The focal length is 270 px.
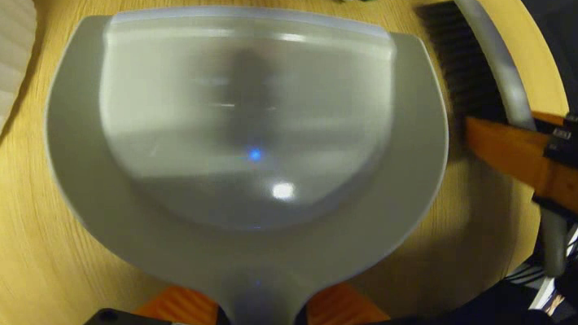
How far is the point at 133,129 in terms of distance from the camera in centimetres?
11.7

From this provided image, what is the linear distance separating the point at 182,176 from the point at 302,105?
2.98 inches

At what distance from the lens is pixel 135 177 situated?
11.7 centimetres

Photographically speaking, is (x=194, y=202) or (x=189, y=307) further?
(x=194, y=202)

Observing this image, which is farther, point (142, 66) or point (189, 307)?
point (142, 66)

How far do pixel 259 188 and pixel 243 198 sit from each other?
0.033 feet

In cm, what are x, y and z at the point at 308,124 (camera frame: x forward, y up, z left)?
(13.8, 2.3, -1.1)

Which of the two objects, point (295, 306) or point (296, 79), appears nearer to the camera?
point (295, 306)

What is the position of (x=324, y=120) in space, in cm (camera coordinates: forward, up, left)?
(13.9, 2.5, -2.0)

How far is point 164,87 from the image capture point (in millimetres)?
119

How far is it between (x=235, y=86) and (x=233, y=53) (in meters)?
0.021

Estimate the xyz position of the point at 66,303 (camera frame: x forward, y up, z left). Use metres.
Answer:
(0.111, -0.124, 0.161)

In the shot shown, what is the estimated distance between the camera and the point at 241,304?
0.290ft

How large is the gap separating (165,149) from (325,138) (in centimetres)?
8.5

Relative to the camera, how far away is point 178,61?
0.119 m

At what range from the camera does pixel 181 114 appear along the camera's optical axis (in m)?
0.123

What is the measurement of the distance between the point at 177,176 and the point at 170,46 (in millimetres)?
80

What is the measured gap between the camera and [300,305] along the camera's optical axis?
8.9 centimetres

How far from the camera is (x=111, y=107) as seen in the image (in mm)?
112

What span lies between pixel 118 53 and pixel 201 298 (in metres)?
0.147

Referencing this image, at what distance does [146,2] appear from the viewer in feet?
0.407
